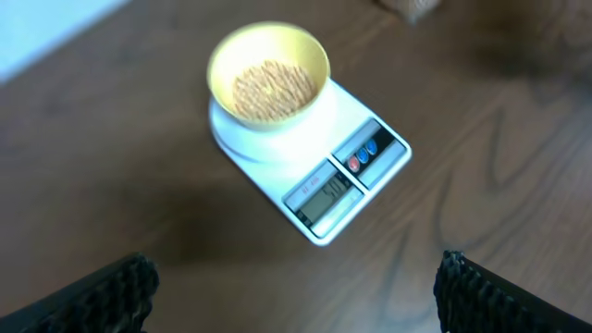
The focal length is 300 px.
<question>Compute the displacement from the fingertips to the pale yellow bowl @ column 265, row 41 in the end-effector frame. Answer in cm. Format: JSON Positive means right and up and forward.</question>
<answer>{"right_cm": -3.5, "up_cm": 5.2, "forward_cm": 28.6}</answer>
<question>Lateral offset, tool tip to the white scale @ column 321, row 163 (cm)? Format: JSON Positive means right.</question>
<answer>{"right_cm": 2.5}</answer>
<question>how far forward must the claw go to be level with the white scale
Answer in cm. Format: JSON</question>
<answer>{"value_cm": 21.9}</answer>
